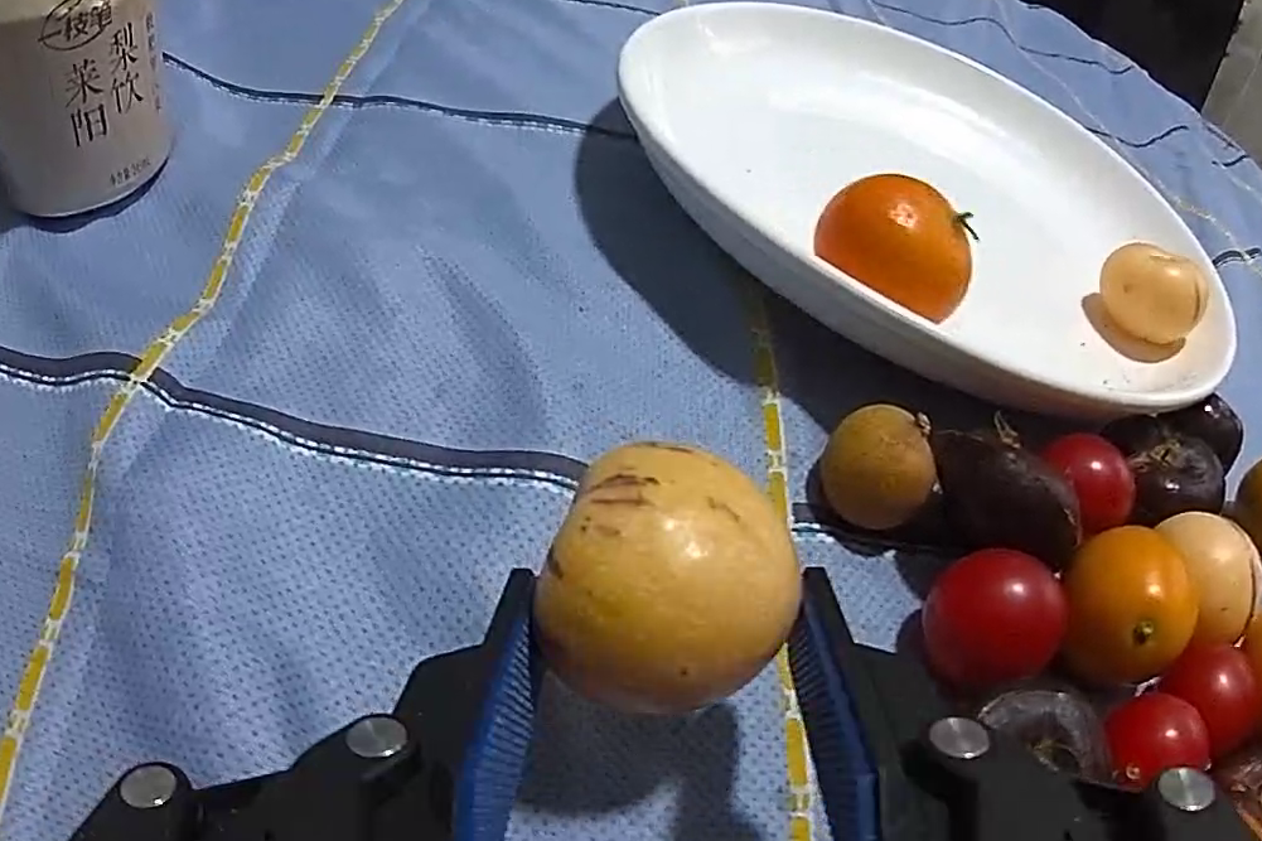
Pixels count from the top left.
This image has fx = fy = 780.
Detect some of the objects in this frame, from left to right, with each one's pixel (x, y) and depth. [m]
white oval plate: [750, 115], 0.300 m
orange tomato: [895, 235], 0.196 m
red cherry tomato: [995, 618], 0.140 m
dark purple fruit: [996, 492], 0.156 m
dark purple fruit: [1043, 714], 0.127 m
red cherry tomato: [1102, 482], 0.175 m
orange tomato: [1134, 605], 0.139 m
red cherry tomato: [1151, 733], 0.125 m
dark purple fruit: [1213, 421], 0.208 m

